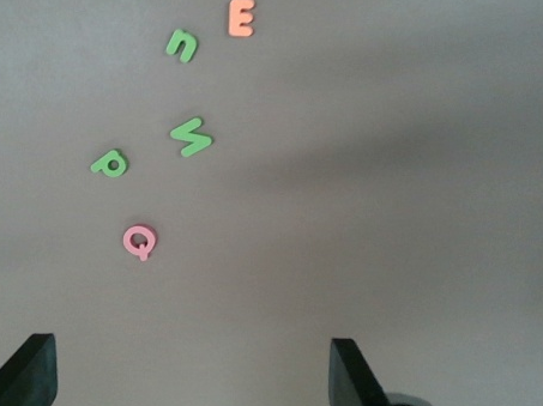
Query: Along the approach direction, how far must the gripper still advance to reach the orange letter @ (239,5), in millimeters?
Result: Around 264 millimetres.
Query: by how far is the orange letter @ (239,5) above or below the gripper axis in the wrist cam image
I need it in millimeters.
Result: Up 199 millimetres.
